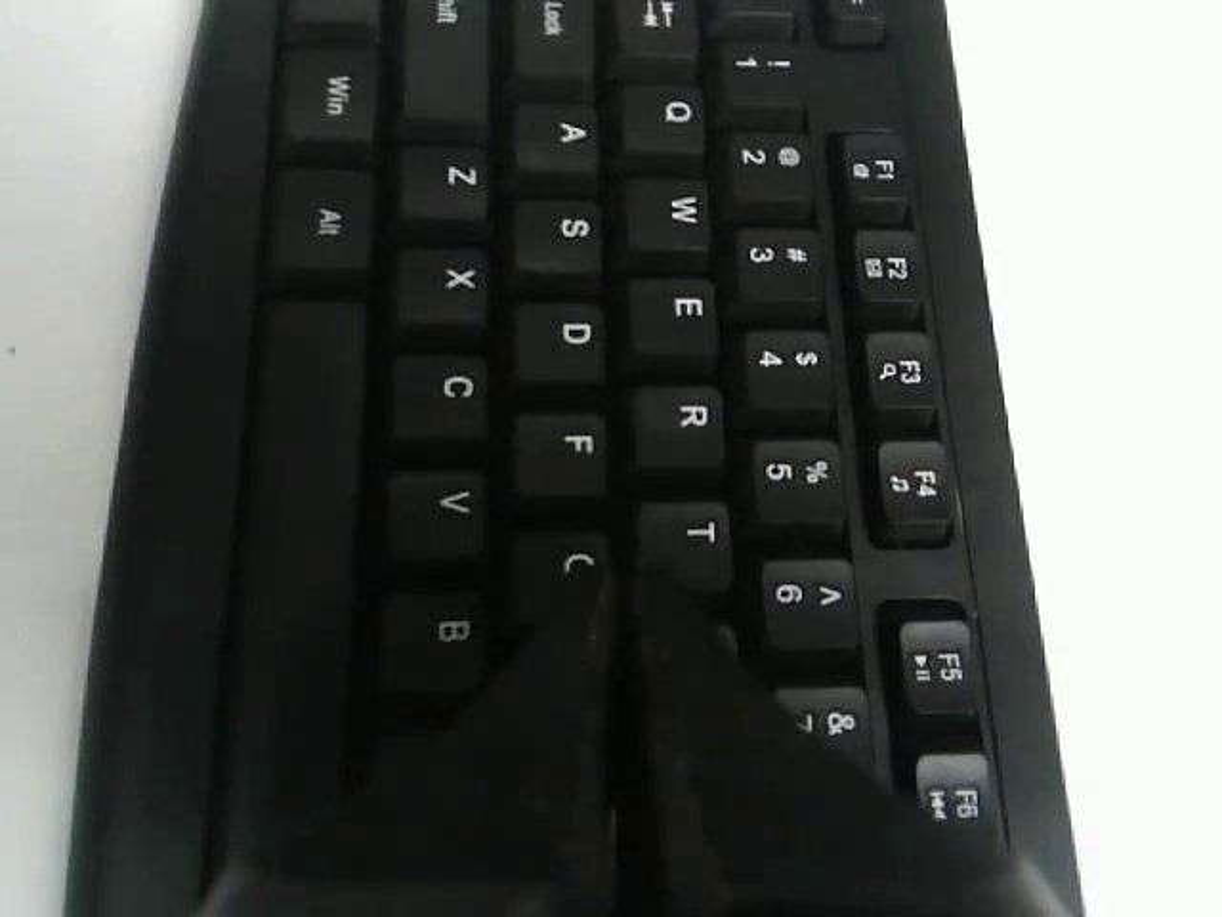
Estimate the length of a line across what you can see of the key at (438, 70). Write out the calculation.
Physical size: about 1.5 cm
Edge pixels: (404, 70), (490, 71)
Size in pixels = sqrt((490 - 404)^2 + (71 - 70)^2) = 86 px
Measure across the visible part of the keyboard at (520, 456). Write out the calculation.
Physical size: about 14.3 cm
Edge pixels: (121, 458), (1009, 455)
Size in pixels = sqrt((1009 - 121)^2 + (458 - 455)^2) = 888 px
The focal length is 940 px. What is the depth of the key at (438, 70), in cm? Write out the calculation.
Depth = focal length * physical size / size in pixels = 940 * 1.5 / 86 = 16.4 cm
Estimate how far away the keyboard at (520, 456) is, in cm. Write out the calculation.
Depth = focal length * physical size / size in pixels = 940 * 14.3 / 888 = 15.1 cm
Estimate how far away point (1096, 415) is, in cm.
18.1
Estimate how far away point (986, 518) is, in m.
0.154
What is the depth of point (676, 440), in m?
0.150
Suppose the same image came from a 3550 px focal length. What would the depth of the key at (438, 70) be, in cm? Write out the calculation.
Depth = focal length * physical size / size in pixels = 3550 * 1.5 / 86 = 61.9 cm
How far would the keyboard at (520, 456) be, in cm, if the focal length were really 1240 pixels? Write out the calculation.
Depth = focal length * physical size / size in pixels = 1240 * 14.3 / 888 = 20.0 cm
